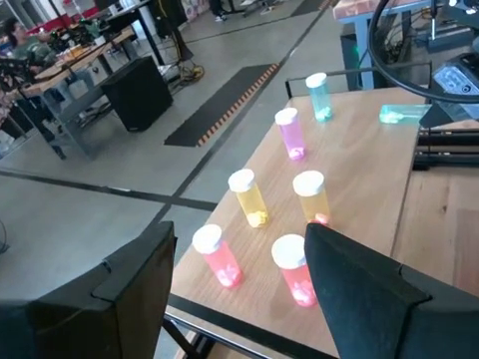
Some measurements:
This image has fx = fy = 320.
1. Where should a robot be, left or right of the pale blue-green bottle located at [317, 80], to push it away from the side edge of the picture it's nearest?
Right.
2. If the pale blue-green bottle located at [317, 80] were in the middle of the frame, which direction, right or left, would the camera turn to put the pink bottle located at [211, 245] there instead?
Left.
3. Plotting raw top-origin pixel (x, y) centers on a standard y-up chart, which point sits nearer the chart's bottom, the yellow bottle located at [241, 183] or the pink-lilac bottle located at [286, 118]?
The pink-lilac bottle.
